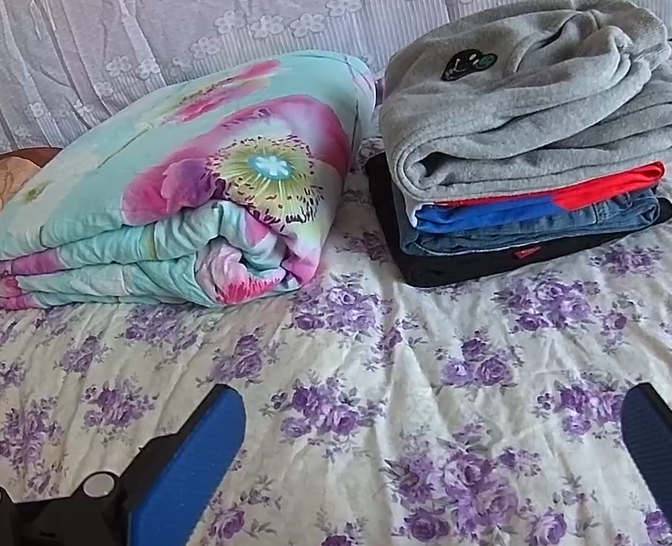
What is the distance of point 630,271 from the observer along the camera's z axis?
312mm

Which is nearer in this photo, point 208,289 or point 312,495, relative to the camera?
point 312,495

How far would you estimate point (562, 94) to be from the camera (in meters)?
0.250

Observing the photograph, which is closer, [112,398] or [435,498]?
[435,498]

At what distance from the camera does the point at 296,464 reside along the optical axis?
0.229m

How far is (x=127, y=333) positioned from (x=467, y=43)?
36.9cm

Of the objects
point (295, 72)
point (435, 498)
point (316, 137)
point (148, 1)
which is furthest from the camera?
point (148, 1)

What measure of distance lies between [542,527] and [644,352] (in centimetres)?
14.3

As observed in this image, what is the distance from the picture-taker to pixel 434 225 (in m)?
0.328

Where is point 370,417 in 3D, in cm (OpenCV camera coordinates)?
(1.8, 8.3, 25.5)

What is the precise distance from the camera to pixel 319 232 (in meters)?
0.356

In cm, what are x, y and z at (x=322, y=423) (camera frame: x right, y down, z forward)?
(-1.0, 8.5, 25.2)

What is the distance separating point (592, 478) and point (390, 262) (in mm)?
244

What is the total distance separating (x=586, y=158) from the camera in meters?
0.268

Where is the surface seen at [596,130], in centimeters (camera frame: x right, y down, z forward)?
(17.5, -10.0, 26.7)

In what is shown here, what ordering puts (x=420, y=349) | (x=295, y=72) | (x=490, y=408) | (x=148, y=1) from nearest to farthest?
1. (x=490, y=408)
2. (x=420, y=349)
3. (x=295, y=72)
4. (x=148, y=1)

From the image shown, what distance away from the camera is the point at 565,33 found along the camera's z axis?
27.9cm

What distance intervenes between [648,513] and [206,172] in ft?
1.171

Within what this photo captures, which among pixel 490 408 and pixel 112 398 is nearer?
pixel 490 408

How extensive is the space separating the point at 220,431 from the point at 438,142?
228 mm

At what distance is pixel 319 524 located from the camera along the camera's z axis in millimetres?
199

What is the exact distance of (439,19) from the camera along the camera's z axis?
59.5 centimetres

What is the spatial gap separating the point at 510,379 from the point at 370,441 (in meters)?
0.094
